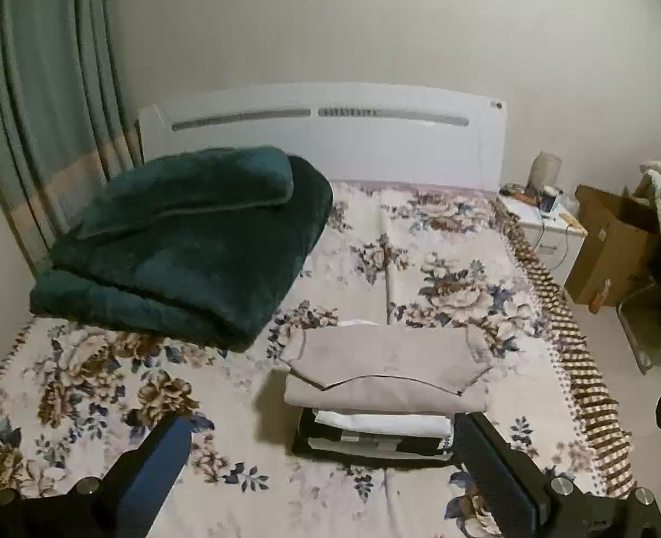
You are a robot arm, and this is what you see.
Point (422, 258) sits 99.4 cm from the camera.
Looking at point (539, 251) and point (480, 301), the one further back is point (539, 251).
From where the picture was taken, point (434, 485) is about 46.7 cm away.
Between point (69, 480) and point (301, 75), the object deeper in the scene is point (301, 75).
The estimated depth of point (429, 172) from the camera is 144.2 cm.
